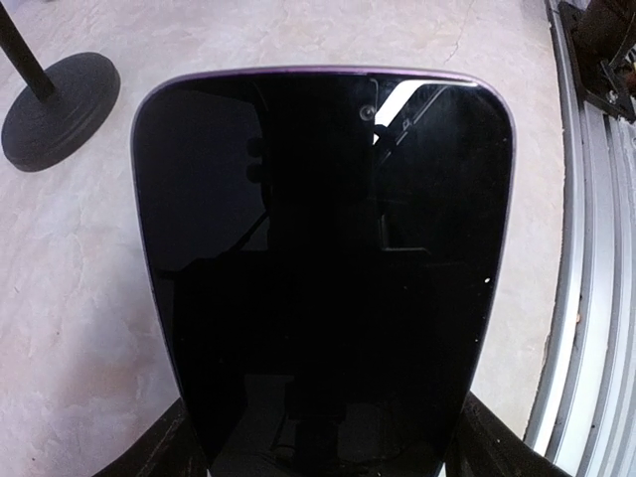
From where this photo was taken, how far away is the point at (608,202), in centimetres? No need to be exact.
Roughly 19 centimetres from the viewpoint.
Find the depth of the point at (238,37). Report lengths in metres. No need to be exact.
0.24 metres, roughly.
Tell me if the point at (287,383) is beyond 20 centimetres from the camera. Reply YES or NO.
NO
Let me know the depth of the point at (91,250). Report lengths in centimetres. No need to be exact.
Roughly 17 centimetres.
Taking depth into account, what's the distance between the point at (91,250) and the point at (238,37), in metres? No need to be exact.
Best guess: 0.19 metres.
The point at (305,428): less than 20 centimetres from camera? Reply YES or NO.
YES
